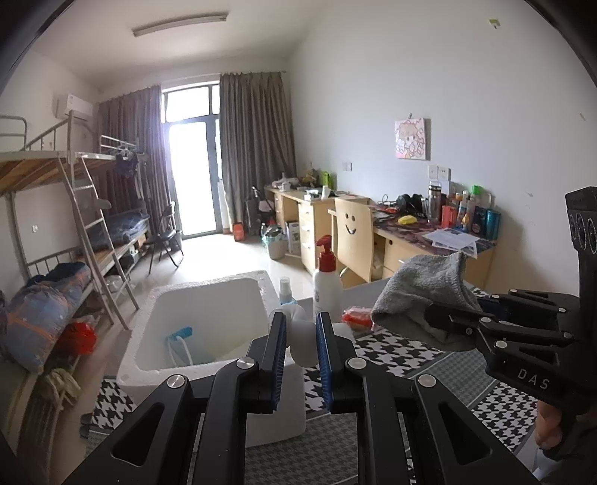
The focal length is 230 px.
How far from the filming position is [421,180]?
53.76 inches

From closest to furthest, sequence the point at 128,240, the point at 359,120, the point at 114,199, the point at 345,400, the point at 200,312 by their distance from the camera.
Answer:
the point at 345,400 → the point at 200,312 → the point at 359,120 → the point at 128,240 → the point at 114,199

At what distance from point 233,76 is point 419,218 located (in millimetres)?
3578

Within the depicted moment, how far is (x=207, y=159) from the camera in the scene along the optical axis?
3276 mm

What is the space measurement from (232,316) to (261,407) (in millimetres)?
265

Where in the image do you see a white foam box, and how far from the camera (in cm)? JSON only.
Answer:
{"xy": [201, 358], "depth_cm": 28.9}

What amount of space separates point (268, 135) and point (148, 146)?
1960mm

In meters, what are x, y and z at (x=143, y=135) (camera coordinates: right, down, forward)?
(-2.440, -1.938, 2.558)

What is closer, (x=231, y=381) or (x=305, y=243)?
(x=231, y=381)

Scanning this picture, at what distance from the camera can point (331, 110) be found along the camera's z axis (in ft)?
7.21

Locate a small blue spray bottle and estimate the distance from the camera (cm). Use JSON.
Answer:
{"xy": [285, 291], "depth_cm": 37.6}

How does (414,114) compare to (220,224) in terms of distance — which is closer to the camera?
(414,114)

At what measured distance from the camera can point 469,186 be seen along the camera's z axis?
1.01 meters

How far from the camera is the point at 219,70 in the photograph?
2597 mm

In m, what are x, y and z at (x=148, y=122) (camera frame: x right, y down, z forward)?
(-2.367, -2.142, 2.519)

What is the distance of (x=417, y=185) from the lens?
55.48 inches

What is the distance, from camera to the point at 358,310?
452 mm

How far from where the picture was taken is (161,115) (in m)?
2.61

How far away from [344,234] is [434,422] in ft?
4.48

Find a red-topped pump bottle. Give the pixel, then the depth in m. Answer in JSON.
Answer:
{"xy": [327, 283], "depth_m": 0.345}
